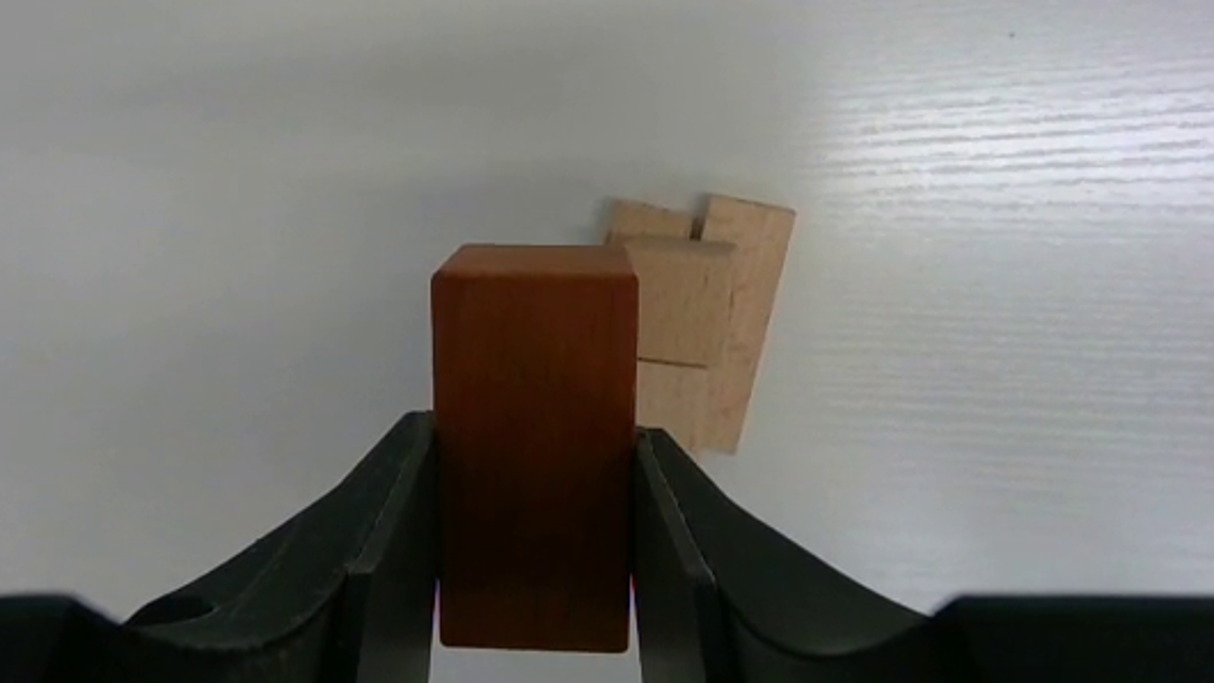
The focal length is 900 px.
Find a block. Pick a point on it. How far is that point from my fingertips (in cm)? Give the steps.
Where the fingertips would meet: at (531, 442), depth ≈ 14.9 cm
Block: at (534, 322), depth ≈ 12.6 cm
Forward = object depth - fingertip depth = 12.6 - 14.9 = -2.3 cm
Right of the fingertips ≈ 0.1 cm
Down from the fingertips ≈ -2.0 cm
Distance = √(forward² + right² + down²) = √((-2.3)² + 0.1² + (-2.0)²) = 3.0 cm
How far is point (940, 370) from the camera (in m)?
0.27
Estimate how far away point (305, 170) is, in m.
0.30
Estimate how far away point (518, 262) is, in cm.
13.6
